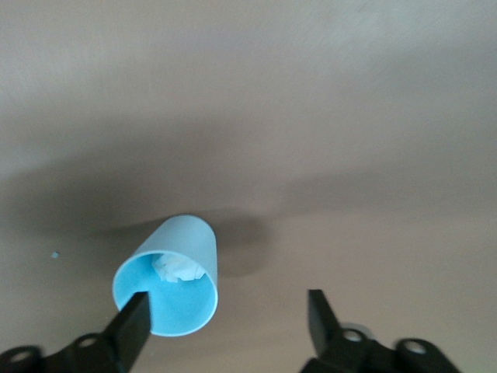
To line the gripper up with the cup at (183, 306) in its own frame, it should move 1.7 in left and 1.9 in down.
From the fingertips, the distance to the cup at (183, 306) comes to 4.0 in.
